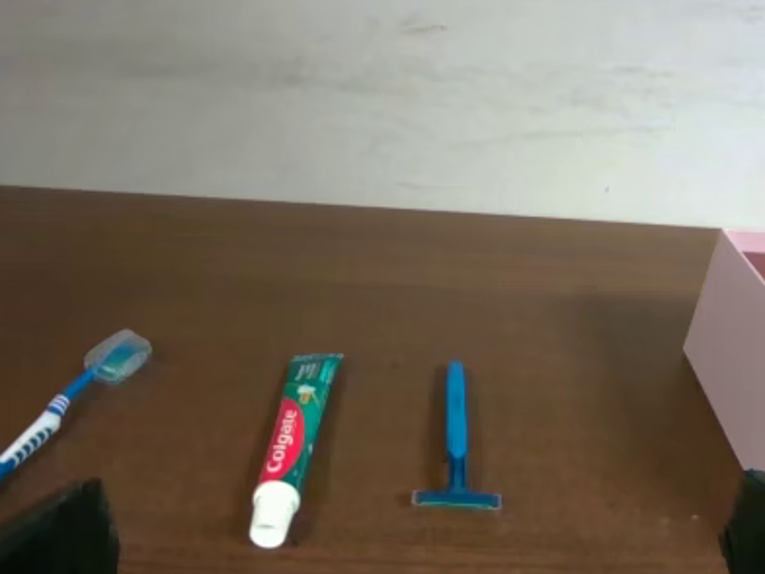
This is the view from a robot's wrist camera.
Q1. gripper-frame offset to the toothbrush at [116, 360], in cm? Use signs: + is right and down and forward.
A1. [-18.7, 13.5, 24.9]

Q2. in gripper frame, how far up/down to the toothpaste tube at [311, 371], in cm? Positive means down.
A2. 13.9

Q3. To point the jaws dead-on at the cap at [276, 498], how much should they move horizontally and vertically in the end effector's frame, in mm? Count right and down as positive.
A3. [-68, 139]

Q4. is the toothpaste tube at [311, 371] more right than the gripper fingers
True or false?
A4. false

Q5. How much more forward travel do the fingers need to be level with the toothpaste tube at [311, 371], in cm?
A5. 24.4

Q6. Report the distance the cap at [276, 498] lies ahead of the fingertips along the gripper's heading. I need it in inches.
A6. 5.6

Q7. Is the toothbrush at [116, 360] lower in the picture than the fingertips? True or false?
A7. false

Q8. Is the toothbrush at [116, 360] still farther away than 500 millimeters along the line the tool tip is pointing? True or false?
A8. false

